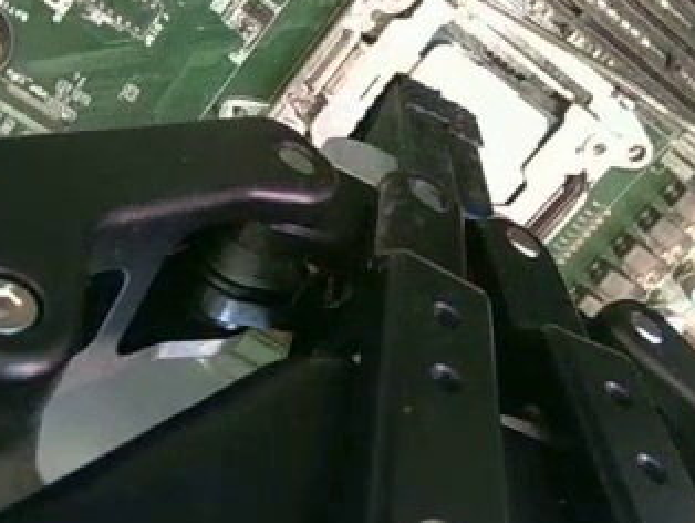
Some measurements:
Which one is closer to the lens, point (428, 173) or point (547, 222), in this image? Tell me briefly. Point (428, 173) is closest.
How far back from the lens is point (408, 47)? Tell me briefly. Its depth is about 8.5 inches.
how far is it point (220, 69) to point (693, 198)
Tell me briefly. Just about 5.4 inches.
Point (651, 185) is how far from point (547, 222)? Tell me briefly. Estimated: 1.3 inches.
